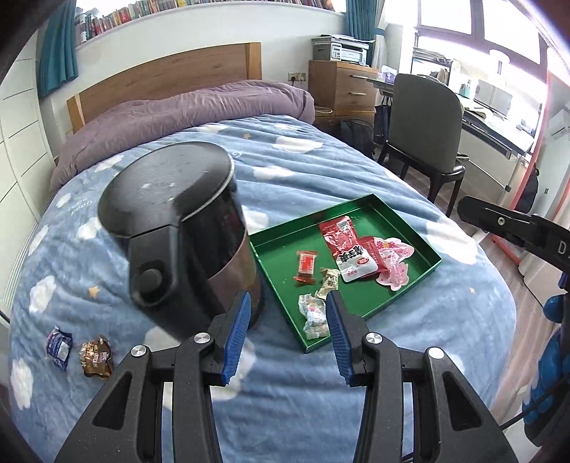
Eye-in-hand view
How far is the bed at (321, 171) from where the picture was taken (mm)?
579 millimeters

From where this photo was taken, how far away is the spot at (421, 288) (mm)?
328 millimeters

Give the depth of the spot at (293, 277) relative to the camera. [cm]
35.0 centimeters

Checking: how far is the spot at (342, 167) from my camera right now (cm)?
60.0 centimeters

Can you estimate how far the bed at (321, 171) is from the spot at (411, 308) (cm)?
42.3 centimeters

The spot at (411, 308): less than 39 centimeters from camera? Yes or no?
Yes

